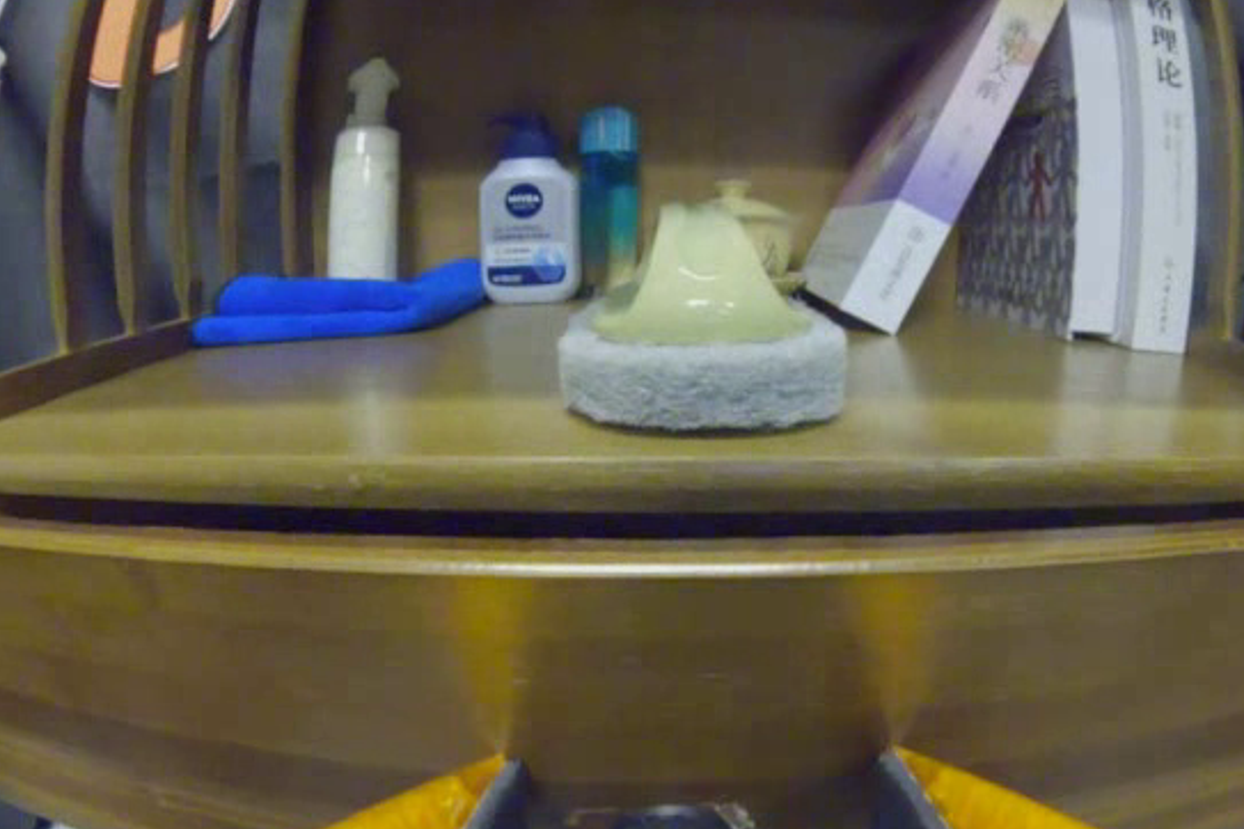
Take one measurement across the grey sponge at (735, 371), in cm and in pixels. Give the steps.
Physical size ≈ 6.7 cm
Endpoints: (559, 365), (842, 376)
Size in the image = √((842 − 559)² + (376 − 365)²) = 283 px
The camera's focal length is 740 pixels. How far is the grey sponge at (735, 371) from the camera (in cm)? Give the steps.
Distance from the camera = focal length × physical size / size in the image = 740 × 6.7 / 283 = 17.5 cm
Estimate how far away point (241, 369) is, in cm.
25.8
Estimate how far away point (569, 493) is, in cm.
14.8
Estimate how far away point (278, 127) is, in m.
0.384
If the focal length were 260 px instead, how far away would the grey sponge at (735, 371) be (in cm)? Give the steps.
Distance from the camera = focal length × physical size / size in the image = 260 × 6.7 / 283 = 6.2 cm
